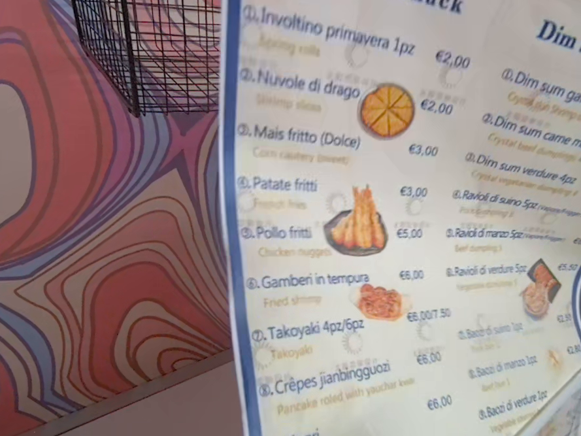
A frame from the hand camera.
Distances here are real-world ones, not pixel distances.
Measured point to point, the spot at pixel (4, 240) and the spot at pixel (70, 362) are 160 millimetres apart.
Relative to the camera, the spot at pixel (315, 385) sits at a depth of 144 millimetres.
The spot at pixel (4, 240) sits 464 millimetres from the camera.
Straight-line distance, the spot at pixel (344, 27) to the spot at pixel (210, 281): 499 millimetres.
